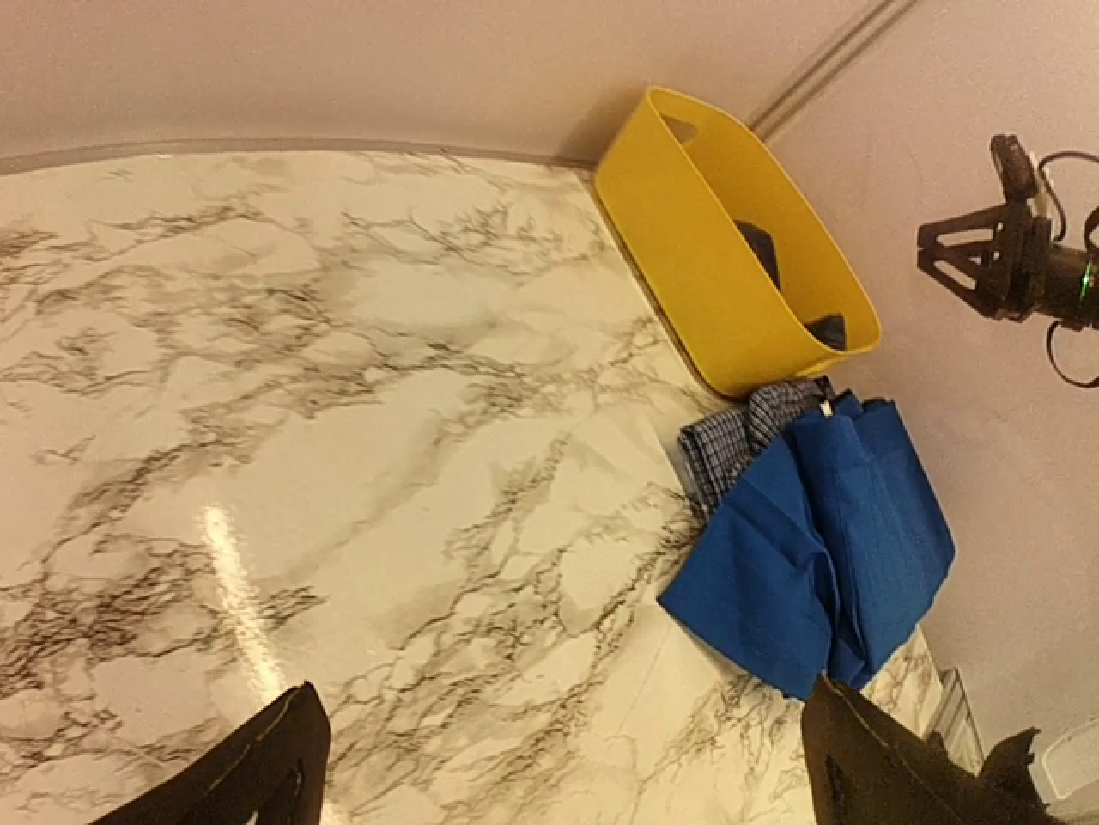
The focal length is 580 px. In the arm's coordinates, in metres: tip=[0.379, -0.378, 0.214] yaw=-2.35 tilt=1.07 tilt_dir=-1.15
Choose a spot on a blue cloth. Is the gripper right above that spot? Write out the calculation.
Blue cloth: pixel (814, 571)
Where the gripper would land: (338, 717)
Gap right in the image ~ 0.295 m
Gap up in the image ~ 0.095 m
Image right, in the arm's axes = (cos(yaw), sin(yaw)) = (cos(-2.35), sin(-2.35)) = (-0.703, -0.711)
Image up, in the arm's axes = (-sin(yaw), cos(yaw)) = (0.711, -0.703)
Move = gap right * image right + gap up * image up = 0.295 * (-0.703, -0.711) + 0.095 * (0.711, -0.703) = (-0.140, -0.277) m
New position = tip + move = (0.379, -0.378) + (-0.140, -0.277) = (0.239, -0.655) m
Distance to move = sqrt((-0.140)**2 + (-0.277)**2) = 0.310 m
Lined up (within 0.02 m)? 0.310 >= 0.02, so no
